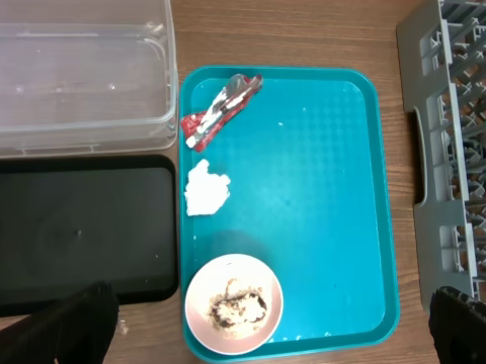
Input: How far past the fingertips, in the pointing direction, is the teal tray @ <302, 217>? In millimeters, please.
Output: 341
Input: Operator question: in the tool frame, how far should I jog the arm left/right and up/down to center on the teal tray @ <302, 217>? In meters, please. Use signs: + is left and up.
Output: (-0.039, -0.187)
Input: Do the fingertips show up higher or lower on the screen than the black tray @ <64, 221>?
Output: Lower
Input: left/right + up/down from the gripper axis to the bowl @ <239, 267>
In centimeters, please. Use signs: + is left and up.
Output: (4.7, -21.8)
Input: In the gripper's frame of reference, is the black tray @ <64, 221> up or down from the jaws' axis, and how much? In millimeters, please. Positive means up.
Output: -163
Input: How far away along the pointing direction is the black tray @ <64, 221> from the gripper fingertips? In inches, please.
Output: 11.5
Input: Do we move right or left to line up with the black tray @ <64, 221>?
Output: left
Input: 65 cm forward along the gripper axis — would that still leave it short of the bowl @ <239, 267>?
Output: Nope
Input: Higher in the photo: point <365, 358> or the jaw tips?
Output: The jaw tips
